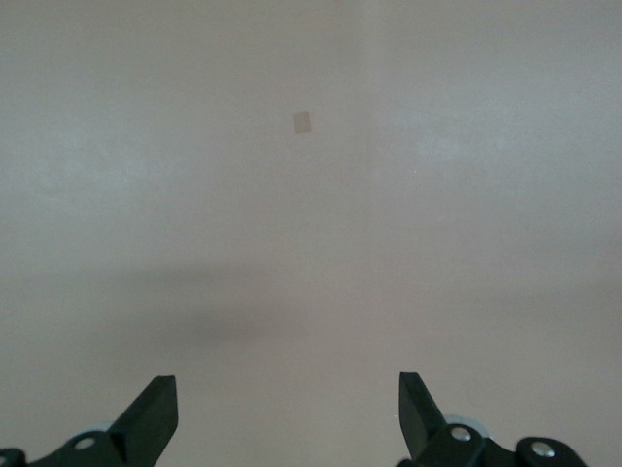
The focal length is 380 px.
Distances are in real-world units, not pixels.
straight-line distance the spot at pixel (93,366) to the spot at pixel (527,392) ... 0.684 metres
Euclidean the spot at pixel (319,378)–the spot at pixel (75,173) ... 0.482 metres
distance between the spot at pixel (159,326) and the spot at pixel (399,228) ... 0.397 metres
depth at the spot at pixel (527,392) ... 0.584 metres
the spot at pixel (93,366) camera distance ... 0.592 metres
